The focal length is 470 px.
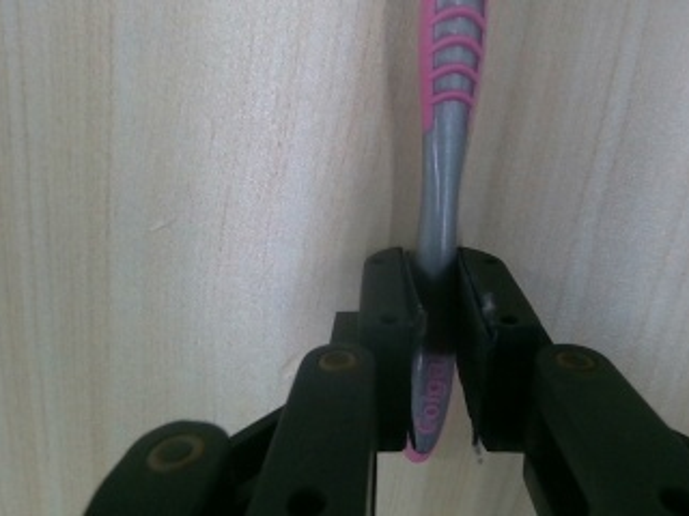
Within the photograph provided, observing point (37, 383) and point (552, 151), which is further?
point (37, 383)

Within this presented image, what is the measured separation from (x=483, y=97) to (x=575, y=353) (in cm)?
6.0

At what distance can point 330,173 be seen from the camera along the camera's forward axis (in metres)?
0.107

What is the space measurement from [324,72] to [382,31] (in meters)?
0.015

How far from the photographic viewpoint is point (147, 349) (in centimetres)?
12.0

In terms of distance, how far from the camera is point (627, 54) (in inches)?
3.81

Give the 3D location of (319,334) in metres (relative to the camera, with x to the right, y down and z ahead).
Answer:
(-0.006, 0.019, 0.118)

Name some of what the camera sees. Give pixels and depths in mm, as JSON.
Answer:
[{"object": "toothbrush", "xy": [438, 183], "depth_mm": 85}]

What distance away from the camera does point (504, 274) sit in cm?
8.3

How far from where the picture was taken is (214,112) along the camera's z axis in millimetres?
105

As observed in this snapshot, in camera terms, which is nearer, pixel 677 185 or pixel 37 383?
pixel 677 185

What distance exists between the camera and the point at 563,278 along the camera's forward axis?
11.1 cm

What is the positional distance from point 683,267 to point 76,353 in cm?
15.2

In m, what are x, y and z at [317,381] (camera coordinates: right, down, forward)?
(-0.004, 0.017, 0.066)

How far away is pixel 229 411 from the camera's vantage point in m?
0.124

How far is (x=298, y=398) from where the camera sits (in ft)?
0.206

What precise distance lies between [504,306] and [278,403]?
0.235 feet
